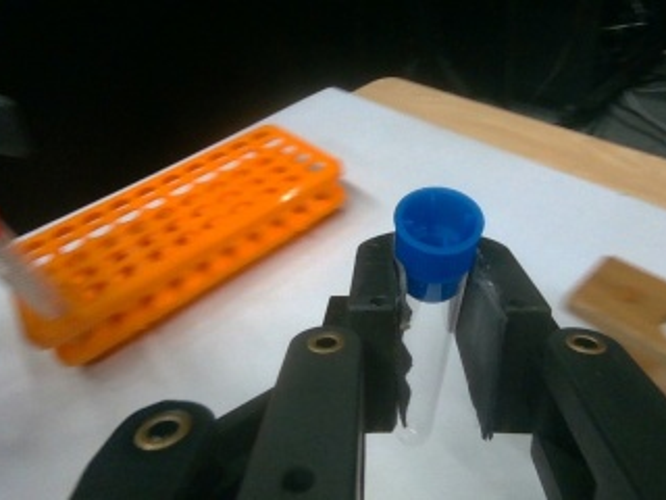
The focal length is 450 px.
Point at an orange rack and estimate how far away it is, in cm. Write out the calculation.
Position in the image: (140, 251)
Edges: (22, 317), (334, 160)
Size in pixels = √((334 − 22)² + (317 − 160)²) = 349 px
Real size ≈ 23.8 cm
Depth = focal length × real size ÷ size in pixels = 450 × 23.8 ÷ 349 = 30.7 cm
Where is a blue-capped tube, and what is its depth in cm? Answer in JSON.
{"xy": [438, 215], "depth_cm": 7.6}
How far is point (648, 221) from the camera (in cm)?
33.4
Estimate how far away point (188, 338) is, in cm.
31.6
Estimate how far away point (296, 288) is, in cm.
33.7
